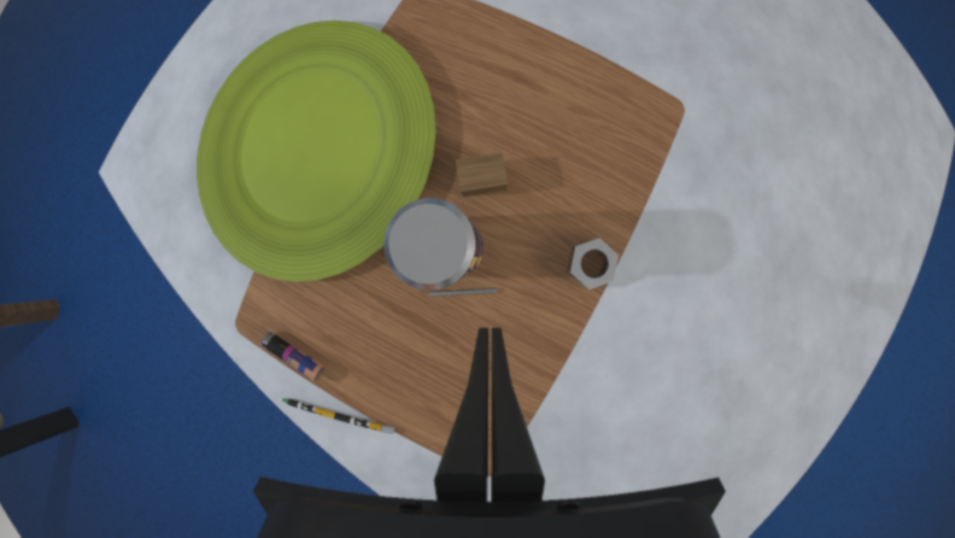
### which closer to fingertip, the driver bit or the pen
the driver bit

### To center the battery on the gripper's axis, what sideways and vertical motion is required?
left 18.4 cm, down 12.5 cm

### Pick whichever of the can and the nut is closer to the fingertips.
the can

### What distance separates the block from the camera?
about 33.2 cm

